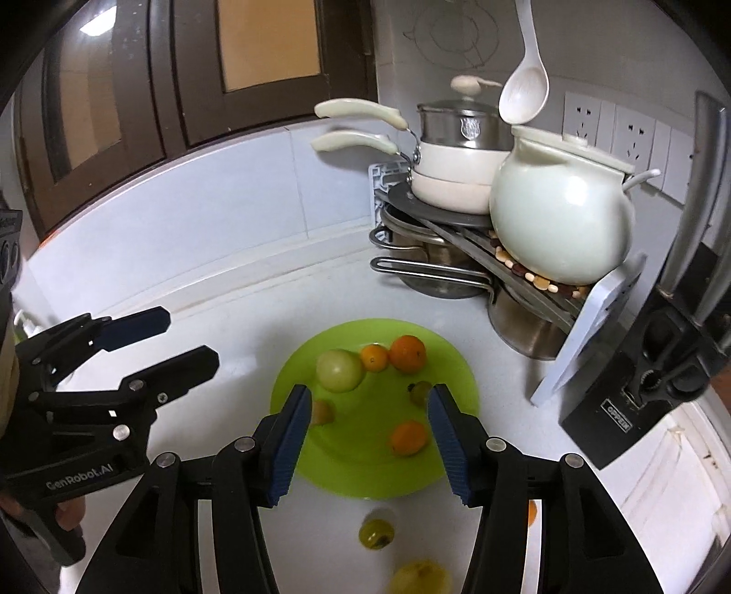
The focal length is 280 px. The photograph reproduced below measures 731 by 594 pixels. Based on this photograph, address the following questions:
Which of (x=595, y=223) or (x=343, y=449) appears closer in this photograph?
(x=595, y=223)

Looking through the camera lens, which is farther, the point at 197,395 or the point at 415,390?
the point at 197,395

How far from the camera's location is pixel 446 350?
1.052 ft

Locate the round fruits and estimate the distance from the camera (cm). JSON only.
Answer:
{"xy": [338, 370], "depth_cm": 27.9}

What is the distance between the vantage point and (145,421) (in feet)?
0.26

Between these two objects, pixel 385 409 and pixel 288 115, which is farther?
pixel 288 115

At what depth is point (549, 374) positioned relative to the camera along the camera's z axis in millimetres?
223

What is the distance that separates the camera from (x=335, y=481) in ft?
0.72

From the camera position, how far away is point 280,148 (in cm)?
37.1

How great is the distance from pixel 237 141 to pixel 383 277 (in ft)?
1.09

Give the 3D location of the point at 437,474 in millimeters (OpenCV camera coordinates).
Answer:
(60, 142, 215)

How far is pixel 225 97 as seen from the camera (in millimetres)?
320

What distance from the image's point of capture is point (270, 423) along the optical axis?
0.296ft

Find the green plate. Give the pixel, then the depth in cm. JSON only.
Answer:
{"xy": [366, 475], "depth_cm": 22.5}

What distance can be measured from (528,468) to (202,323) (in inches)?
18.79

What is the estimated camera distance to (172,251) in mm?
389

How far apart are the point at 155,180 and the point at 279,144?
0.687 ft

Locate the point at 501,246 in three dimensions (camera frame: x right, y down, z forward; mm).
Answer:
(141, -73, 273)

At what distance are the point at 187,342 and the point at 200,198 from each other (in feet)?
0.76
